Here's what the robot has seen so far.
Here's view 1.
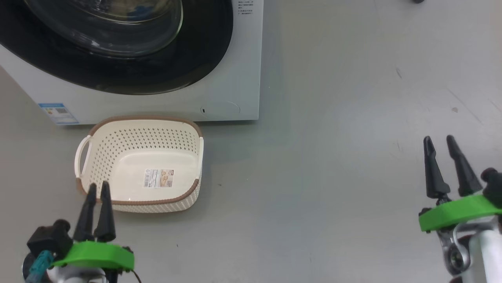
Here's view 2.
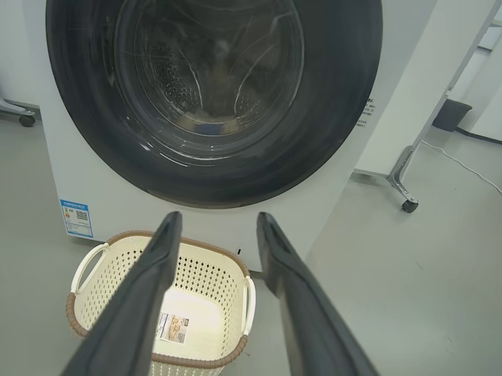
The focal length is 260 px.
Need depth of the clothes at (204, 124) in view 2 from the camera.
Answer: 0.463 m
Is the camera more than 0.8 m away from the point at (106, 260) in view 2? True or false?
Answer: False
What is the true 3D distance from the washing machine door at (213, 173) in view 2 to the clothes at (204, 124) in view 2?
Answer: 0.093 m
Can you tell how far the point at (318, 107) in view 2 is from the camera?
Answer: 0.390 m
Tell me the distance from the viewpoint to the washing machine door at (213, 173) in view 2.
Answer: 0.452 m
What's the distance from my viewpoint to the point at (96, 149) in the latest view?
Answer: 0.418 m
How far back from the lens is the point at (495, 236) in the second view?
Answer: 1.166 m
